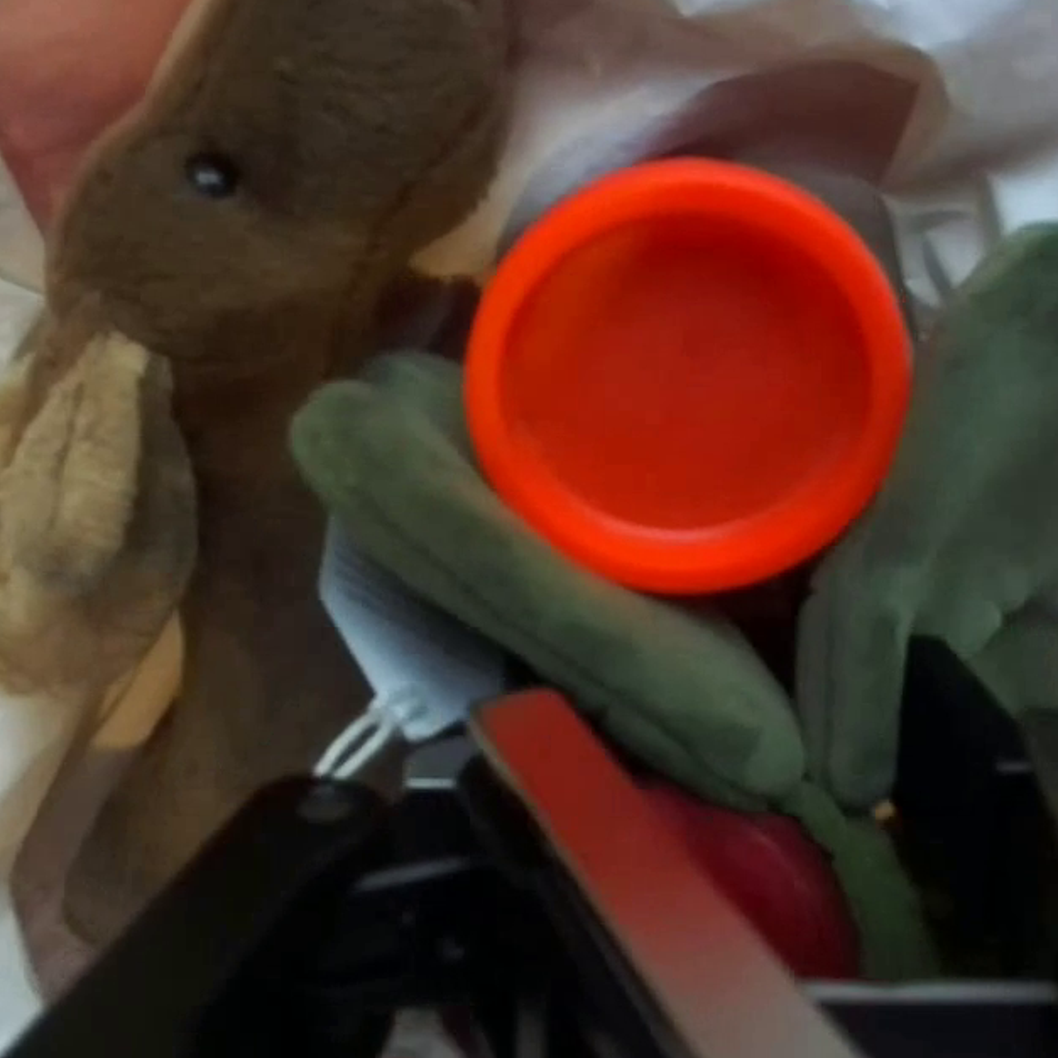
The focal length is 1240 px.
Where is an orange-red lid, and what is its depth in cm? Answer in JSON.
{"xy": [688, 352], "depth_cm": 13.8}
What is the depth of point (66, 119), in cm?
16.6
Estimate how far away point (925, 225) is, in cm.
15.0
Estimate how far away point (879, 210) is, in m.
0.149
